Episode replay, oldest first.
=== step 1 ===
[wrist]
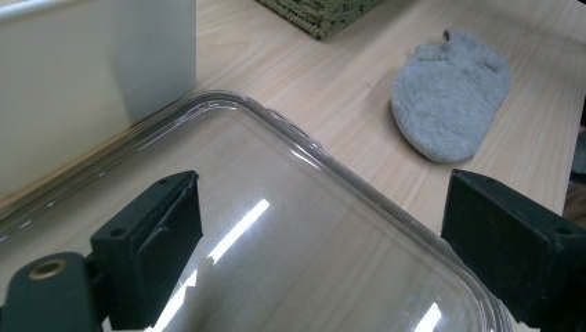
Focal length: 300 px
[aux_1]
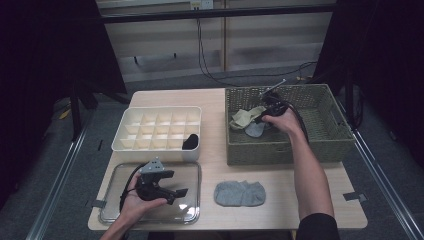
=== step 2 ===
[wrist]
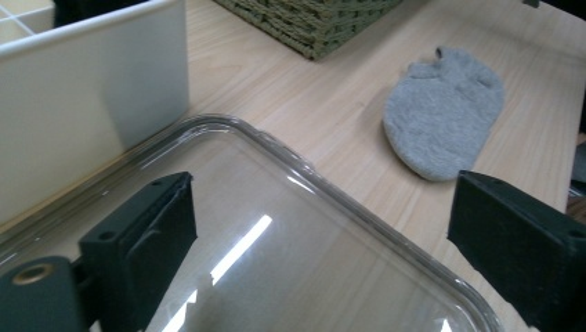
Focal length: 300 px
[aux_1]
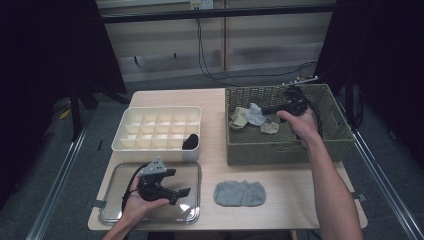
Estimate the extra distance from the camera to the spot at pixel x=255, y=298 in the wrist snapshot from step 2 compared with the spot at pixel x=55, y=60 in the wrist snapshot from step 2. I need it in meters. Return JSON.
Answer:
{"value_m": 0.031}
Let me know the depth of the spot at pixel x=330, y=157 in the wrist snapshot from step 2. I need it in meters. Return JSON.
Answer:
{"value_m": 0.186}
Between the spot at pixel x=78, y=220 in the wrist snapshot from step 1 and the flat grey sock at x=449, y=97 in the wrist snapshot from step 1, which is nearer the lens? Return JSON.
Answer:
{"value": "spot at pixel x=78, y=220 in the wrist snapshot from step 1"}
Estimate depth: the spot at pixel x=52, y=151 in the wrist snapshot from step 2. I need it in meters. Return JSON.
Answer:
{"value_m": 0.123}
